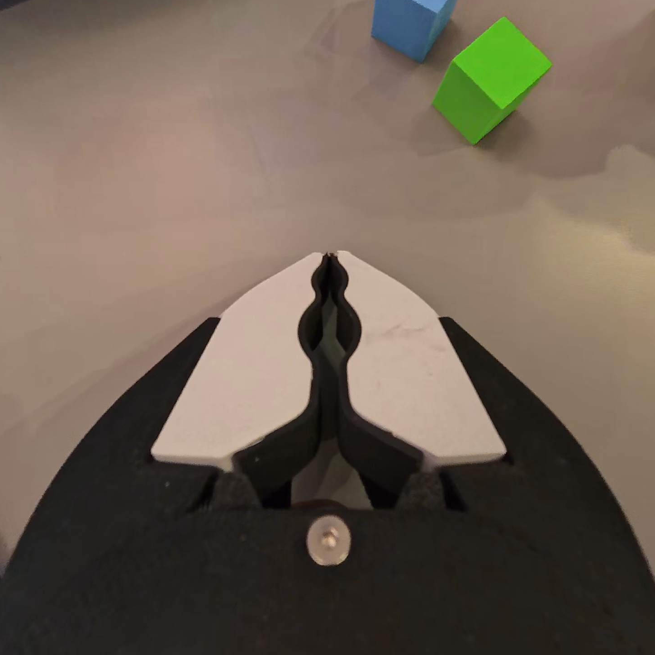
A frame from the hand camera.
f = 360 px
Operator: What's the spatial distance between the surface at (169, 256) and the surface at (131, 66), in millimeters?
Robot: 83 mm.
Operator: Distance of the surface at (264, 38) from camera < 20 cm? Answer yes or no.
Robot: Yes.
